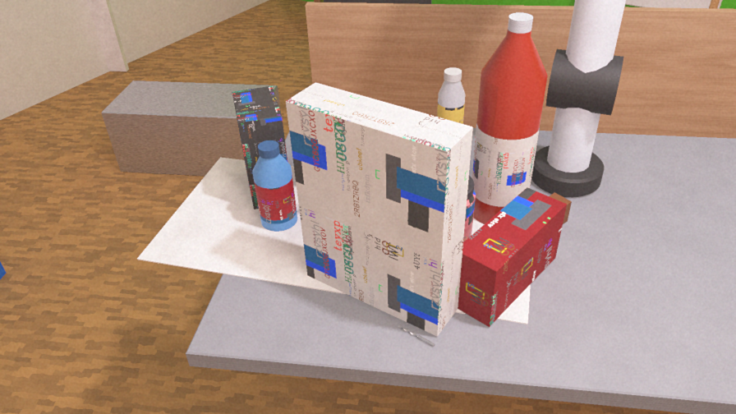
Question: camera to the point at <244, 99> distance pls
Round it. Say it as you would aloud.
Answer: ninety-five centimetres

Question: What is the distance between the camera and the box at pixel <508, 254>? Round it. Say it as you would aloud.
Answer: seventy-four centimetres

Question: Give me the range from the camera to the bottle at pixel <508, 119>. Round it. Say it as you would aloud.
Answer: eighty-two centimetres

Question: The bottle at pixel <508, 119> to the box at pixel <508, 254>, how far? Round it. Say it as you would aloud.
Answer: nineteen centimetres

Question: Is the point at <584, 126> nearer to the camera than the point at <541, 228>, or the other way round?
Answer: the point at <541, 228>

